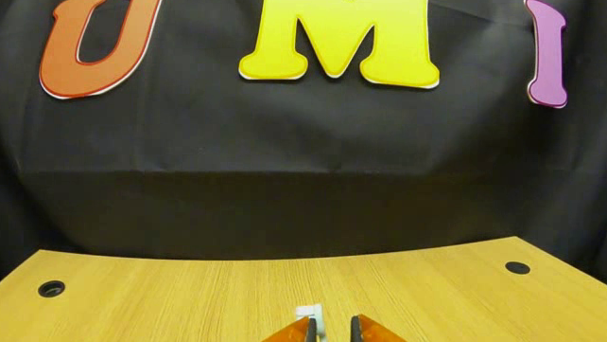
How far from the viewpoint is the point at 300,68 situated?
0.47 m

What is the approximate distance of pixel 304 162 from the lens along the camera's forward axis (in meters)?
0.48

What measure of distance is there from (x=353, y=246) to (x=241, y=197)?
0.720 feet

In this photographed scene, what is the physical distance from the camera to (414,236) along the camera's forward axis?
1.733 feet

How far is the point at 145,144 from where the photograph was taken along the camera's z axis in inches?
18.01

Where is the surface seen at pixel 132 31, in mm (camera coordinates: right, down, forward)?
(-319, -293, 435)

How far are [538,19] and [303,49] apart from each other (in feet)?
1.91

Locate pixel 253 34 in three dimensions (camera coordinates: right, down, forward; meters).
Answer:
(-0.088, -0.258, 0.455)

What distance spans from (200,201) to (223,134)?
0.13m

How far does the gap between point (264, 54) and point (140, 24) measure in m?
0.26

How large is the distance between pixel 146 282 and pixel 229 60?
42.7cm

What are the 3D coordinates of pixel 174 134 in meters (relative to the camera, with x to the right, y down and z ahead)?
(-0.211, -0.071, 0.459)

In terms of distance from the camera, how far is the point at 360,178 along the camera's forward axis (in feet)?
1.61

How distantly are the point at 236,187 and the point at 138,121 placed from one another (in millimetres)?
216

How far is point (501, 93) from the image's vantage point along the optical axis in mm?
502

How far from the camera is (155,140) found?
459 millimetres

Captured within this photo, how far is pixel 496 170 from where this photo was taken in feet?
1.72

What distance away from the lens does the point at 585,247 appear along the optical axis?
2.004 feet
